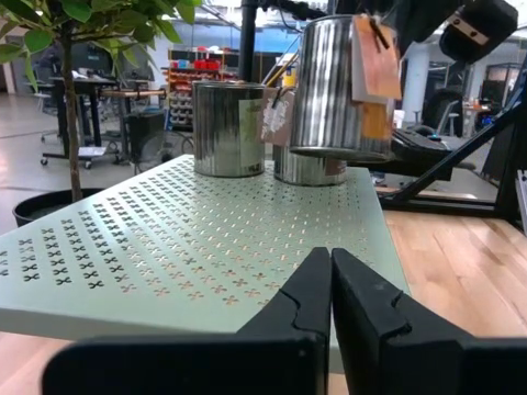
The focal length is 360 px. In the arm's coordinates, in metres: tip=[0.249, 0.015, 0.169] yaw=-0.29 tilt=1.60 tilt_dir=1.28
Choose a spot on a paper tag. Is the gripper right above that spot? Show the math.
Paper tag: pixel (374, 59)
Where the gripper would land: (321, 387)
Gap right in the picture ≈ 0.034 m
Gap up in the picture ≈ 0.154 m
Picture right, in the arm's axes = (cos(yaw), sin(yaw)) = (cos(-0.29), sin(-0.29)) = (0.958, -0.286)
Picture up, in the arm's axes = (-sin(yaw), cos(yaw)) = (0.286, 0.958)
Move = gap right × picture right + gap up × picture up = 0.034 × (0.958, -0.286) + 0.154 × (0.286, 0.958) = (0.077, 0.138) m
Target = tip + move = (0.249, 0.015) + (0.077, 0.138) = (0.326, 0.153) m
Length of the move = √(0.077² + 0.138²) = 0.158 m
Lined up (within 0.02 m)? 0.158 ≥ 0.02, so no
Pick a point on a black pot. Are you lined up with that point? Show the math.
Black pot: pixel (45, 203)
Where the gripper would land: (321, 387)
Gap right in the picture ≈ -0.312 m
Gap up in the picture ≈ 0.299 m
Picture right, in the arm's axes = (cos(yaw), sin(yaw)) = (cos(-0.29), sin(-0.29)) = (0.958, -0.286)
Picture up, in the arm's axes = (-sin(yaw), cos(yaw)) = (0.286, 0.958)
Move = gap right × picture right + gap up × picture up = -0.312 × (0.958, -0.286) + 0.299 × (0.286, 0.958) = (-0.213, 0.376) m
Target = tip + move = (0.249, 0.015) + (-0.213, 0.376) = (0.036, 0.391) m
Length of the move = √((-0.213)² + 0.376²) = 0.432 m
Lined up (within 0.02 m)? 0.432 ≥ 0.02, so no
